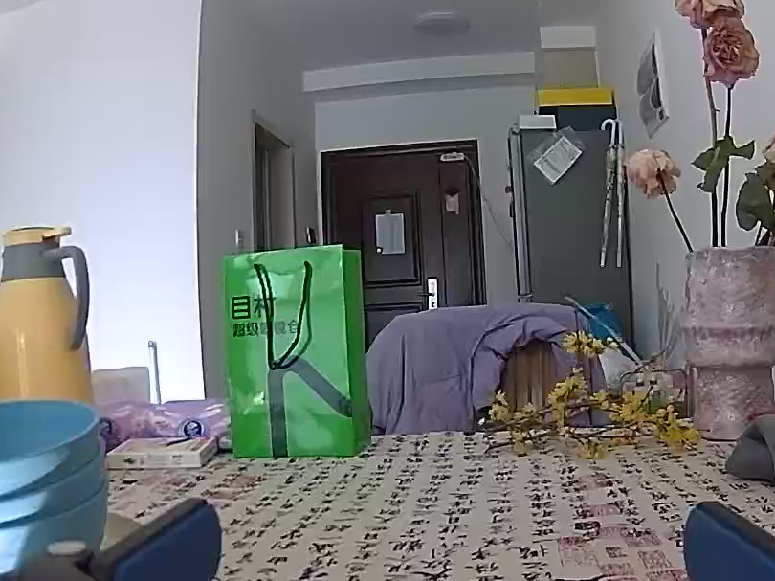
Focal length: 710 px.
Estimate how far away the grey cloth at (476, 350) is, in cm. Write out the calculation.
Actual span ~ 23.6 cm
Edges: (473, 306), (480, 408)
Span in pixels = sqrt((480 - 473)**2 + (408 - 306)**2) = 102 px
Distance from the camera = focal length * actual span / span in pixels = 710 * 23.6 / 102 = 164.3 cm
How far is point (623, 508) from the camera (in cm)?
60.4
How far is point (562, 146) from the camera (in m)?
3.42
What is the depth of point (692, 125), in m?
2.15
